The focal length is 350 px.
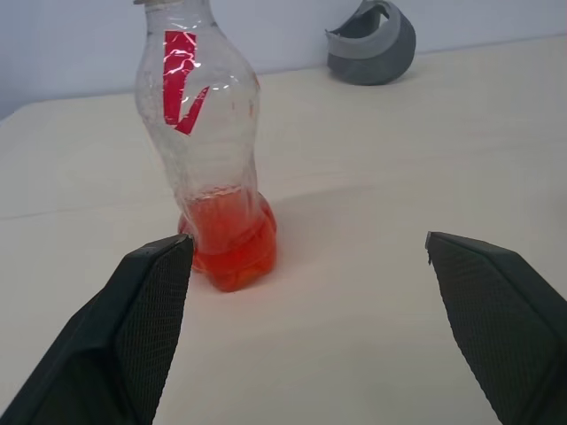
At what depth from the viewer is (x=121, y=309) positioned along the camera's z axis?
0.062m

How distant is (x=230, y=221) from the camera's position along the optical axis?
0.623ft

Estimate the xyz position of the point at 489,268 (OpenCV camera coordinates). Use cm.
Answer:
(4.4, 1.2, 7.3)

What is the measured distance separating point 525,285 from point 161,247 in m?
0.078

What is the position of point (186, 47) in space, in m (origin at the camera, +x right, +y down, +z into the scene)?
(-0.039, -0.068, 0.141)

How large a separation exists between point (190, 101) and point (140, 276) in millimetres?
98

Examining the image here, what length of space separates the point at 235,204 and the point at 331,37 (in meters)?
0.389

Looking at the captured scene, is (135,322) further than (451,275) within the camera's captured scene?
No

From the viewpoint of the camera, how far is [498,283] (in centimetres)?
7.0

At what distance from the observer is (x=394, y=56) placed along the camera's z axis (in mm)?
449

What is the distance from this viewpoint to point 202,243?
0.194 meters

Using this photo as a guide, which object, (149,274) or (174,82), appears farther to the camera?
(174,82)

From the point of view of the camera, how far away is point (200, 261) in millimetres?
199

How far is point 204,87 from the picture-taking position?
146 mm

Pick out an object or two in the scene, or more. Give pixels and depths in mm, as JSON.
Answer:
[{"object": "drink", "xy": [229, 244], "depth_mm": 194}]

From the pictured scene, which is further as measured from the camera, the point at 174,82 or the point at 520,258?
the point at 174,82

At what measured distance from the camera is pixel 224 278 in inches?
7.86

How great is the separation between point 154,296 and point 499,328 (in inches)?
2.79
